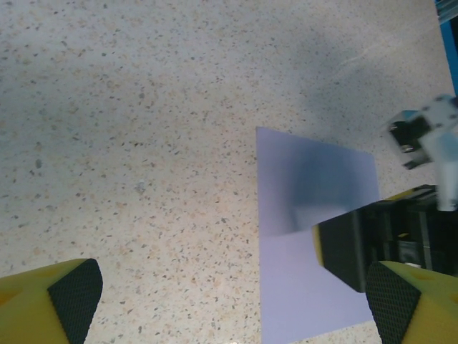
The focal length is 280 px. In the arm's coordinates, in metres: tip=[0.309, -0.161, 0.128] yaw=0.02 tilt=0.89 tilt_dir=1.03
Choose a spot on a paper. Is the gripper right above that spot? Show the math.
Paper: at (312, 180)
Where the gripper would land: (138, 256)
Error right in the image ≈ 0.176 m
Error up in the image ≈ 0.074 m
Image right, in the arm's axes = (cos(yaw), sin(yaw)) = (cos(0.02), sin(0.02)) = (1.000, 0.020)
Image up, in the arm's axes = (-sin(yaw), cos(yaw)) = (-0.020, 1.000)
Move = error right × image right + error up × image up = 0.176 × (1.000, 0.020) + 0.074 × (-0.020, 1.000) = (0.175, 0.078) m
Goal = tip + move = (0.309, -0.161) + (0.175, 0.078) = (0.484, -0.083) m
Distance to move = √(0.175² + 0.078²) = 0.192 m
Lined up (within 0.02 m)? 0.192 ≥ 0.02, so no
